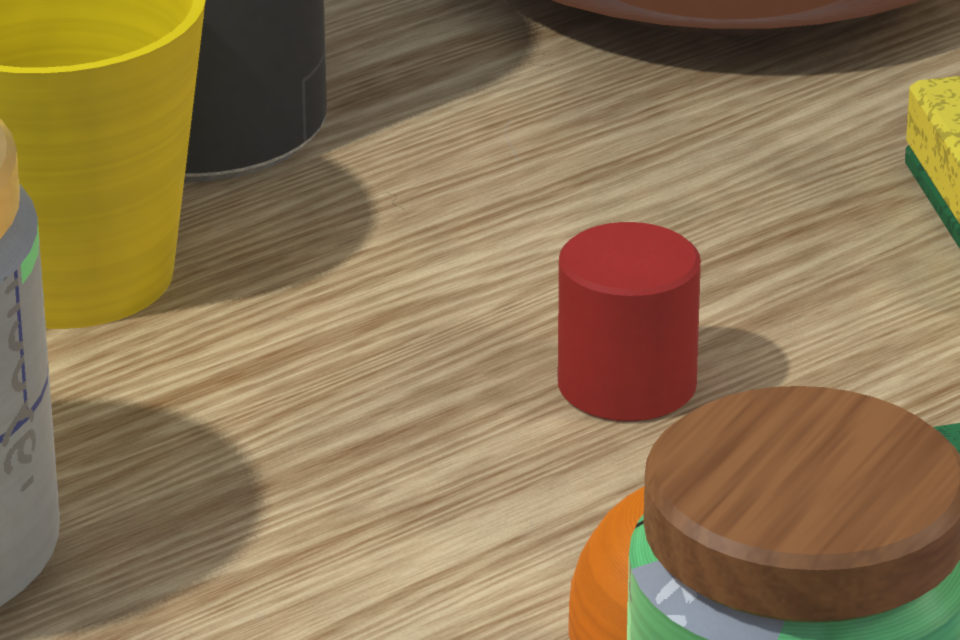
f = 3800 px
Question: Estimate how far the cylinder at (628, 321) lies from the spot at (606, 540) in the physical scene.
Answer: ~126 mm.

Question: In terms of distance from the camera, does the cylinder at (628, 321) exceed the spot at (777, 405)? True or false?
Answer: True.

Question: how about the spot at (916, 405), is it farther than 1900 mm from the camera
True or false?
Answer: False.

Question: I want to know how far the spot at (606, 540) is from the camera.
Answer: ~810 mm.

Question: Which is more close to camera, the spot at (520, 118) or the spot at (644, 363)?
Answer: The spot at (644, 363).

